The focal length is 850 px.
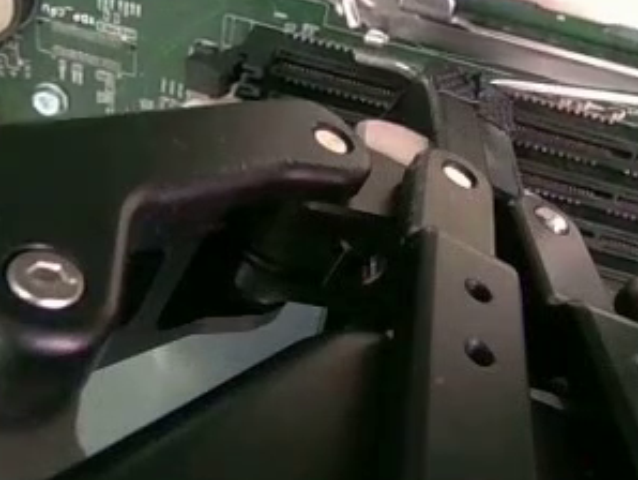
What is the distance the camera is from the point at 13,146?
3.29 inches

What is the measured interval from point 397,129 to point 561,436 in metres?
0.057

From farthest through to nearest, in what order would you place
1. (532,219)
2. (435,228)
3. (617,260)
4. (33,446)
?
(617,260), (532,219), (435,228), (33,446)

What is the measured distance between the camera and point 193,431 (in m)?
0.071

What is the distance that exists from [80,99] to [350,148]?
3.71 inches

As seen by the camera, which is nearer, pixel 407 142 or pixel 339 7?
pixel 407 142

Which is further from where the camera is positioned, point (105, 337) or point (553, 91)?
point (553, 91)

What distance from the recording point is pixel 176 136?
96 millimetres

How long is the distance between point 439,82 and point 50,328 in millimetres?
95

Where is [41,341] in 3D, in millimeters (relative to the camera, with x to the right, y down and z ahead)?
(-21, 8, 68)

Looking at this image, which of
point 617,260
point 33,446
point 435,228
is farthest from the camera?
point 617,260

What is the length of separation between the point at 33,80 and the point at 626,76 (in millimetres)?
123

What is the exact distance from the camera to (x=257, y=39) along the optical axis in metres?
0.160

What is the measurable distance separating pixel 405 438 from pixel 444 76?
0.303ft

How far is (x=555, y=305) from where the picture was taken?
10.4cm

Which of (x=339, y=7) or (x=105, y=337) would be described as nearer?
(x=105, y=337)

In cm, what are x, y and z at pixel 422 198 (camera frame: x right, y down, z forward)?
(1.3, -0.5, 10.8)

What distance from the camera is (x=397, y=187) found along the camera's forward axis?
0.383 feet

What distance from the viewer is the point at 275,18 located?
6.36 inches

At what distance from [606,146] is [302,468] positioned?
11.0 centimetres

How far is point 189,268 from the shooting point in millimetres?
104

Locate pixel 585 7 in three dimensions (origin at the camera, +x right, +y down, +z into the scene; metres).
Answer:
(0.044, -0.039, 0.136)

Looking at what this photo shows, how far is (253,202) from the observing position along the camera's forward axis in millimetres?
100
